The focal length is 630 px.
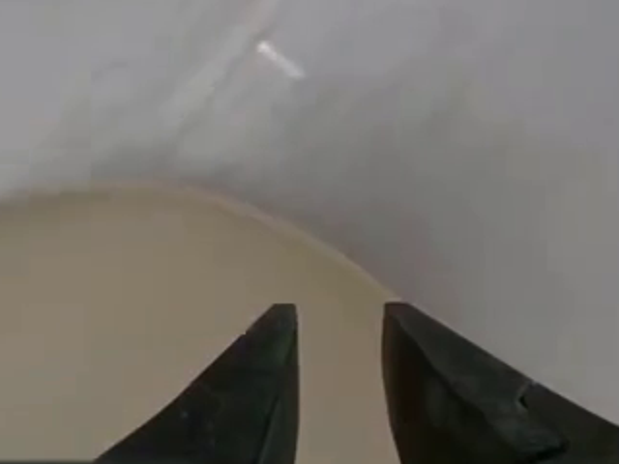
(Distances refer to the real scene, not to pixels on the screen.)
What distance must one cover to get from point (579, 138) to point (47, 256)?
6.54 inches

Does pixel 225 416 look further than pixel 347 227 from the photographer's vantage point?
No

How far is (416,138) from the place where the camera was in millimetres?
186

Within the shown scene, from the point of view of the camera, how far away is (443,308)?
19.6 cm

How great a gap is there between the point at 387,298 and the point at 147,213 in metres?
0.078

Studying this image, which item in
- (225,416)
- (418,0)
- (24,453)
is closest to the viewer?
(225,416)

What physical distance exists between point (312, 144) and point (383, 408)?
85 mm

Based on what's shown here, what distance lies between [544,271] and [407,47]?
0.079m

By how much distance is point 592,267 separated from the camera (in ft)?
0.629

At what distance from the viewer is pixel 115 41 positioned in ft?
0.602

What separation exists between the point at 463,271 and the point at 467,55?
0.210 feet

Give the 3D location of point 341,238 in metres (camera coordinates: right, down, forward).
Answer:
(0.010, 0.002, 0.193)

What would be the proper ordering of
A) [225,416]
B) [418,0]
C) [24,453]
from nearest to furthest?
[225,416], [418,0], [24,453]

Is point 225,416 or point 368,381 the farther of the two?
point 368,381

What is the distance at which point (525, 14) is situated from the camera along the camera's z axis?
0.178 meters

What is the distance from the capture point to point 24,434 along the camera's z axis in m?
0.208

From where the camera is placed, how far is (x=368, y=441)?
0.199 metres

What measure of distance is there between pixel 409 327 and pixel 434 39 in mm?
115

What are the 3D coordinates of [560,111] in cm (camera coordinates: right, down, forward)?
(7.2, -3.5, 18.3)

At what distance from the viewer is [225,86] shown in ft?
0.607

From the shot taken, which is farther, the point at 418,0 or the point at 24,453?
the point at 24,453

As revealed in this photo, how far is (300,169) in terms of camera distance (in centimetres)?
18.9

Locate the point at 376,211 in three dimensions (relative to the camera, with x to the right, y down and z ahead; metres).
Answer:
(0.020, -0.006, 0.190)
